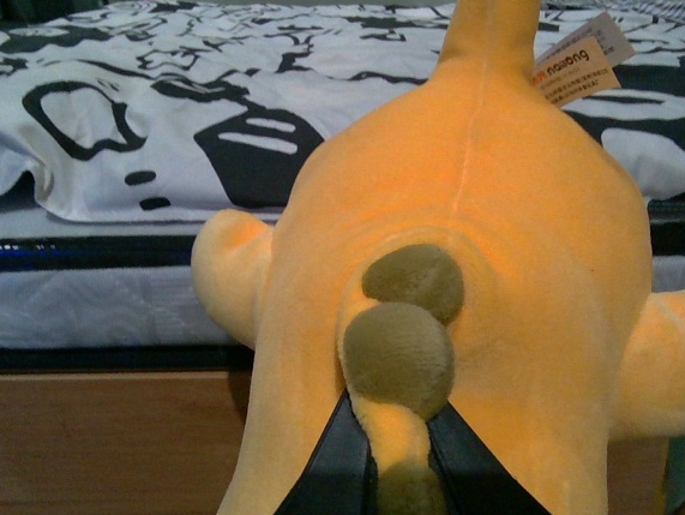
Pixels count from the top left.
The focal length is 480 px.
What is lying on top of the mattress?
A black and white patterned cover
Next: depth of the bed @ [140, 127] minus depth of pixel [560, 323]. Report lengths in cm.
roughly 17.0 centimetres
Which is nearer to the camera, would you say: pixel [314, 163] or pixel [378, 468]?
pixel [378, 468]
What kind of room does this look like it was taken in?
A bedroom
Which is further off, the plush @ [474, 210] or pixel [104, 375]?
pixel [104, 375]
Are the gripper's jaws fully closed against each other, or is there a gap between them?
Open, with a gap between them
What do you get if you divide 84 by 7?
Dividing 84 by 7 gives 12.
